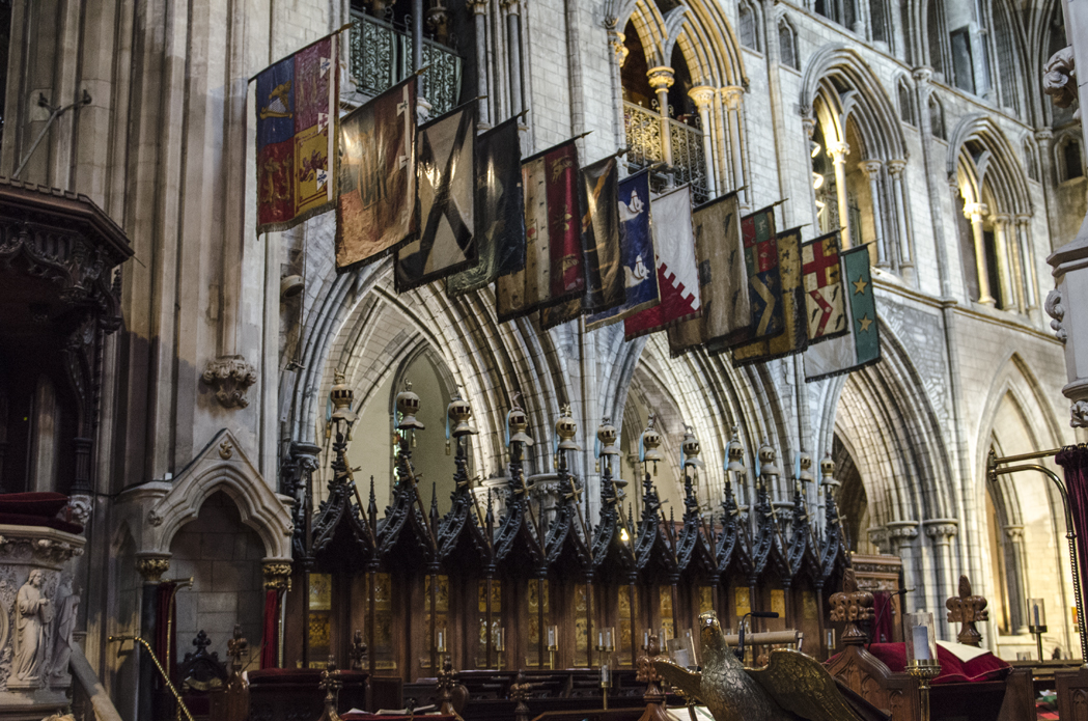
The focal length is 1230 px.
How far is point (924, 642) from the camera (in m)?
5.973
